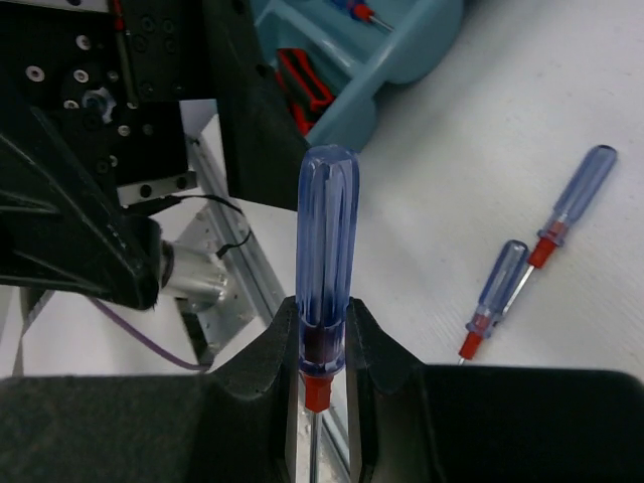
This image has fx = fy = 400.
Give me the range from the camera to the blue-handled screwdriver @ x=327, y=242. The camera is 4.7 inches from the blue-handled screwdriver @ x=327, y=242.
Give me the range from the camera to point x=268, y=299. The camera is 18.4 inches from point x=268, y=299.
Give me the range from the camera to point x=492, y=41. The camera is 14.8 inches from point x=492, y=41.
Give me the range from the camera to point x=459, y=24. The camera is 14.6 inches from point x=459, y=24.
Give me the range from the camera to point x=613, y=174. The camera is 11.5 inches from point x=613, y=174.
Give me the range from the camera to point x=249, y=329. The camera is 18.3 inches from point x=249, y=329.
